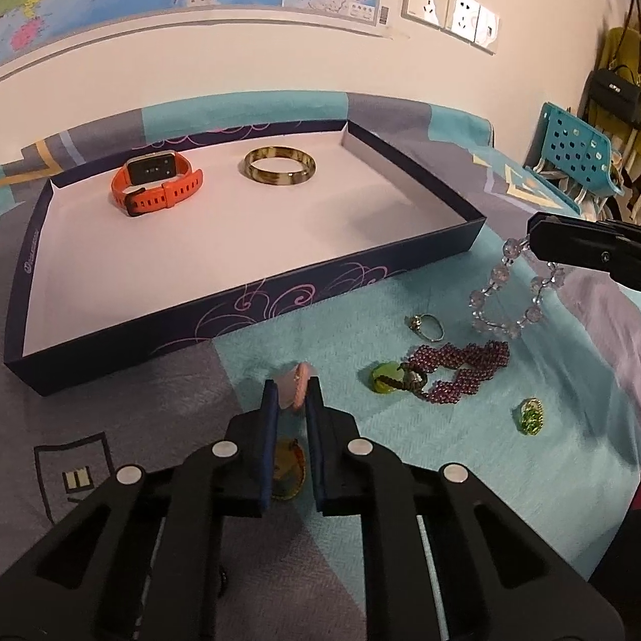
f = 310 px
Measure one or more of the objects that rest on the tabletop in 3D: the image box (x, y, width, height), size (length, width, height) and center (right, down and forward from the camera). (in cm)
- shallow white box: [6, 123, 477, 270], [31.0, 19.5, 3.1], [-5.0, -8.6, 19.2] cm

